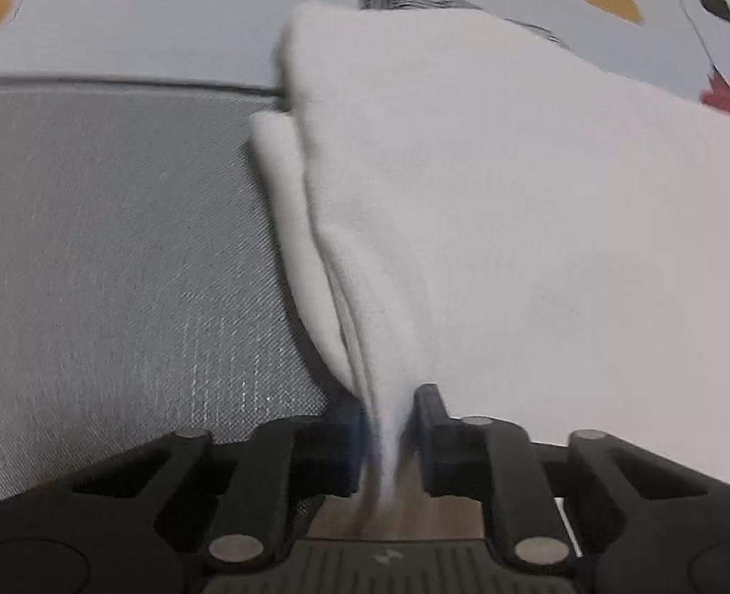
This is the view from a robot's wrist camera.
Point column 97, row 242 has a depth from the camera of 16.7 cm.
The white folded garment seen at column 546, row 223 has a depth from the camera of 19.1 cm.
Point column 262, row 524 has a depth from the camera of 6.8 cm.
